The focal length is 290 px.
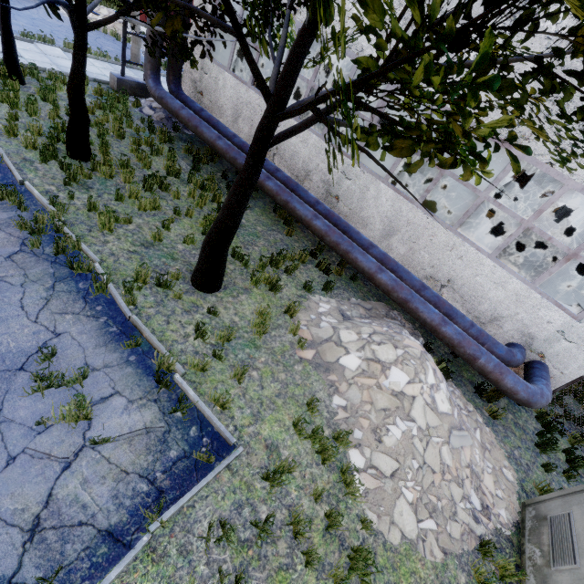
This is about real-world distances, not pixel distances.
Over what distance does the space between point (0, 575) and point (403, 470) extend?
5.58m

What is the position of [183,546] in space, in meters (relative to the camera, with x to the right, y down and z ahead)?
(-1.35, 3.17, 3.64)

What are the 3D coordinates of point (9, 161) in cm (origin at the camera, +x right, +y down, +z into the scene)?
(-662, -305, 684)

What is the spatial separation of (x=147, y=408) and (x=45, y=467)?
127cm

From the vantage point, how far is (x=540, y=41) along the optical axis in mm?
6586

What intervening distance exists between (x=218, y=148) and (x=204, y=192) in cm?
238

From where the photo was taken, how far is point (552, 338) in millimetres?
8203

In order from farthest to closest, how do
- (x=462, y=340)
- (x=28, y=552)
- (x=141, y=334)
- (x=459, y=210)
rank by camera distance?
(x=459, y=210), (x=462, y=340), (x=141, y=334), (x=28, y=552)

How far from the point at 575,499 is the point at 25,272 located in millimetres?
10884

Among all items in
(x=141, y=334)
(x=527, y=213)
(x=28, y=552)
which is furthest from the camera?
(x=527, y=213)

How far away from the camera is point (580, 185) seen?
22.8ft

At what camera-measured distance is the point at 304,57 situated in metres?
4.04

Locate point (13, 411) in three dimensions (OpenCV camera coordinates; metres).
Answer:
(-3.66, 1.56, 3.83)

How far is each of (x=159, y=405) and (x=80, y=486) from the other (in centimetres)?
130

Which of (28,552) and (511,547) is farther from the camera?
(511,547)

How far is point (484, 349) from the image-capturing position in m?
7.60

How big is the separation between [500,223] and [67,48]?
915 inches

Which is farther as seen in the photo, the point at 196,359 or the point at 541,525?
the point at 541,525

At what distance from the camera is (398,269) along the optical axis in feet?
29.6

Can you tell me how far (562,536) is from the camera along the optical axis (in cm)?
508

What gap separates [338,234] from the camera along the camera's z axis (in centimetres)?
884

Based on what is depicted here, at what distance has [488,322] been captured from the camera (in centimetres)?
903

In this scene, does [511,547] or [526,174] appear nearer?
[511,547]
